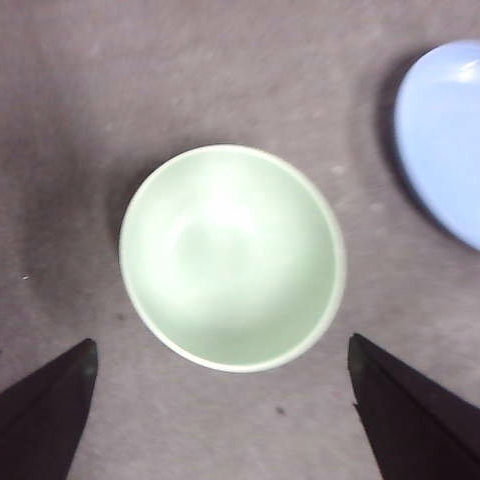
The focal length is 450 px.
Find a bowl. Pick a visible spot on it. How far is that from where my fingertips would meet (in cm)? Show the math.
Where the fingertips would meet: pixel (228, 349), depth ≈ 12.3 cm
Bowl: pixel (232, 254), depth ≈ 32.2 cm
Ahead = object depth - fingertip depth = 32.2 - 12.3 = 19.9 cm
Right of the fingertips ≈ 0.5 cm
Down from the fingertips ≈ -2.0 cm
Distance = sqrt(ahead^2 + right^2 + down^2) = sqrt(19.9^2 + 0.5^2 + (-2.0)^2) = 20.0 cm
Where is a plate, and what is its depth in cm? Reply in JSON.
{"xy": [478, 141], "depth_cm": 40.3}
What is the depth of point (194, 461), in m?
0.287
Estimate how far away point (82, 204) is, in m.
0.309
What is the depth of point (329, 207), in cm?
35.7
